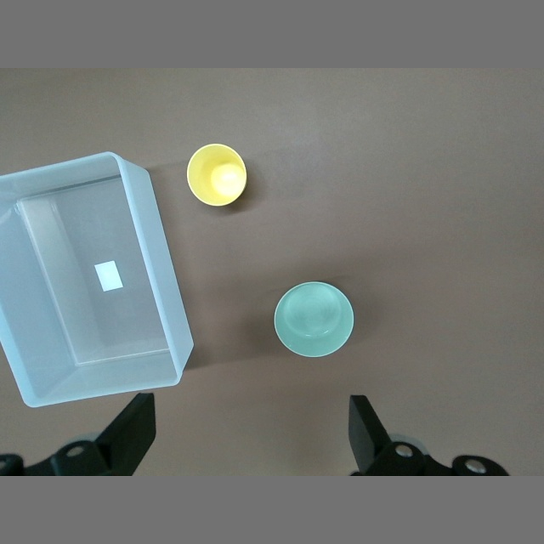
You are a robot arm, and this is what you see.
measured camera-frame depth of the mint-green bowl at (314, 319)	54.0 cm
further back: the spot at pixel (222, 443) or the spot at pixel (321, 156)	the spot at pixel (222, 443)
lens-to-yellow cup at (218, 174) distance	49.5 cm
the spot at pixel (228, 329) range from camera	55.0 cm
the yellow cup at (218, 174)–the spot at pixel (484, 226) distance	40.9 cm
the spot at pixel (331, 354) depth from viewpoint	55.2 cm
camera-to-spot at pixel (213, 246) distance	52.0 cm
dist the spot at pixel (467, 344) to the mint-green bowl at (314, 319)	25.5 cm
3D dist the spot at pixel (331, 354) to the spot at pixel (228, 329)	17.7 cm
